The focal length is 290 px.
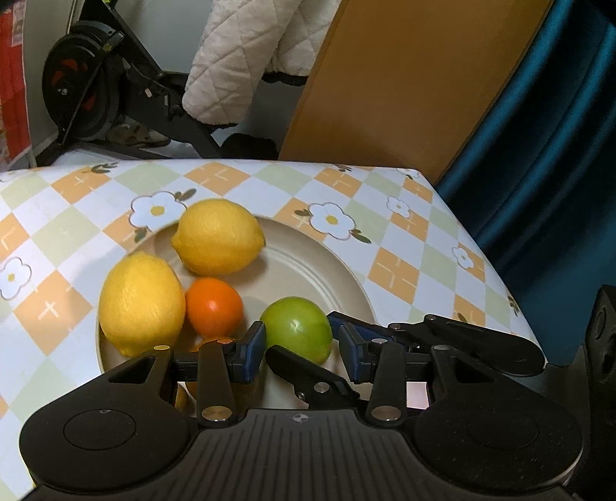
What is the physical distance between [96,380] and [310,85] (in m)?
0.502

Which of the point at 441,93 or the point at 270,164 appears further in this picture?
the point at 441,93

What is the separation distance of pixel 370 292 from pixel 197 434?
0.232m

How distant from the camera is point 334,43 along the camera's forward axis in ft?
1.184

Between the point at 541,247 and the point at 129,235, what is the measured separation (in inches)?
24.04

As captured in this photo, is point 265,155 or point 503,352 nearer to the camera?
point 503,352

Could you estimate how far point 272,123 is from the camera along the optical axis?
1.097 meters

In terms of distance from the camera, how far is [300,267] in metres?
0.246

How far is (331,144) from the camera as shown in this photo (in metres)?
0.508

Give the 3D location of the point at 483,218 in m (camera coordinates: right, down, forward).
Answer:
(0.354, -0.082, 0.472)

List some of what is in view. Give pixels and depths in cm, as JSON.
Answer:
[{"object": "chequered floral tablecloth", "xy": [404, 231], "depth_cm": 34.7}, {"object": "green fruit", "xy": [297, 327], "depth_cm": 16.0}]

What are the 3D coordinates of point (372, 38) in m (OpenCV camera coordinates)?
(0.114, -0.350, 0.344)

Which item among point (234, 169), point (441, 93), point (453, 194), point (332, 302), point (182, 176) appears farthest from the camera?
point (453, 194)

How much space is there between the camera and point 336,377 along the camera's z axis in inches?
5.07

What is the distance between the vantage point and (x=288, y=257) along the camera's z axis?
24.7 cm

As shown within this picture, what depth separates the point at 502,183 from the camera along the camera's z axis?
1.400 feet

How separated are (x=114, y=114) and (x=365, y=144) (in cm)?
89.5

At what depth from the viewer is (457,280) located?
1.065ft
